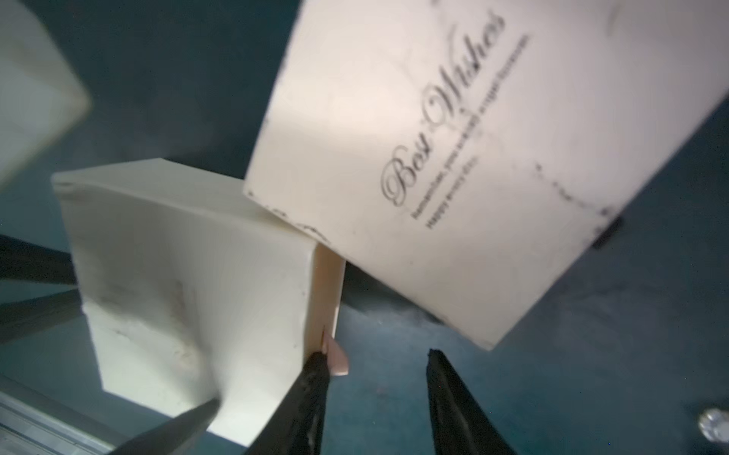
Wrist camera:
If you stretched a string from the surface at column 469, row 297 straight to the surface at column 418, row 216, how long would it be?
Answer:
24 mm
If you stretched a string from the surface at column 370, row 281 straight to the surface at column 288, row 89, how long would it be?
Answer:
77 mm
If you stretched a string from the surface at column 128, row 358 straight to the surface at column 369, row 301, how long would it be?
Answer:
102 mm
